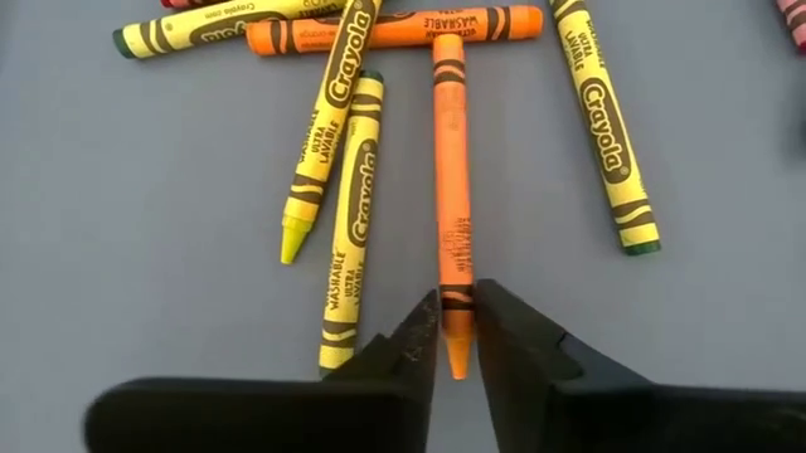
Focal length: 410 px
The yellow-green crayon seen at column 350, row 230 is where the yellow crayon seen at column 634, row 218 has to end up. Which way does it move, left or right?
Left.
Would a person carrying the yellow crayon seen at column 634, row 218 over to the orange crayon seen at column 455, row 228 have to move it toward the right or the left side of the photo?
Left.
